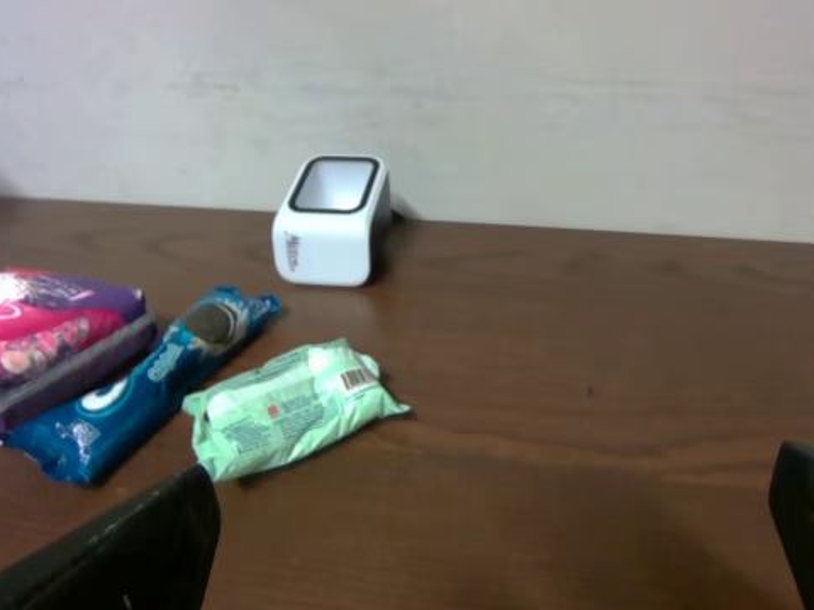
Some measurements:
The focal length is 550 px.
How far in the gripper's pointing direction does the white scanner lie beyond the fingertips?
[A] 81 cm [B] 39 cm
B
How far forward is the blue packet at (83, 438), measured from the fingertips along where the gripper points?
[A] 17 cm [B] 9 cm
A
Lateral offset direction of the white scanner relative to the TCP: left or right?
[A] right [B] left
B
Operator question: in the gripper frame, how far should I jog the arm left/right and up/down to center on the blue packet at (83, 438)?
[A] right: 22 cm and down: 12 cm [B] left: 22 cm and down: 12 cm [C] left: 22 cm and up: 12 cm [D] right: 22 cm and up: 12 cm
B
